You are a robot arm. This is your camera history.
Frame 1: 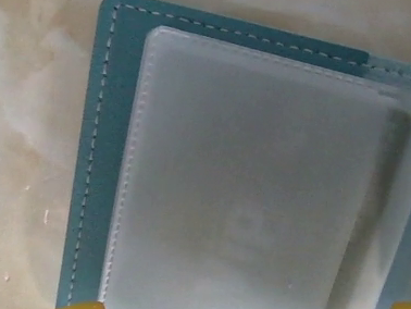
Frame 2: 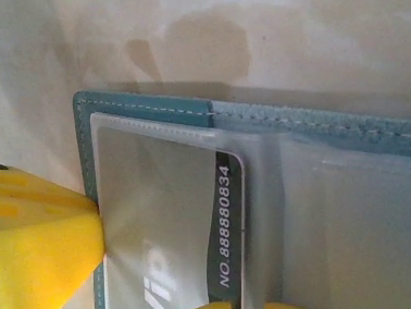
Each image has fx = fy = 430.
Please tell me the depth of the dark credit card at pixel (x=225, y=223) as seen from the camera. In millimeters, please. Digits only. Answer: 94
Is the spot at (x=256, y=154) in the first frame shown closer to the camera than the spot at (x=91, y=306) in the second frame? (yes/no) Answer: yes
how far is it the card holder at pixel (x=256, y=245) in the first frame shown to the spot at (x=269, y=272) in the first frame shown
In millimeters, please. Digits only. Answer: 7
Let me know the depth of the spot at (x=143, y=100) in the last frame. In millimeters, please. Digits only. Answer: 110
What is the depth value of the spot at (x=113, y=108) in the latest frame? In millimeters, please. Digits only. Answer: 119
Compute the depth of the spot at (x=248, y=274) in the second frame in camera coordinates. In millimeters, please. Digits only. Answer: 92
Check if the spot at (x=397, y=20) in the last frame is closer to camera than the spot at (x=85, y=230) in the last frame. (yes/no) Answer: yes
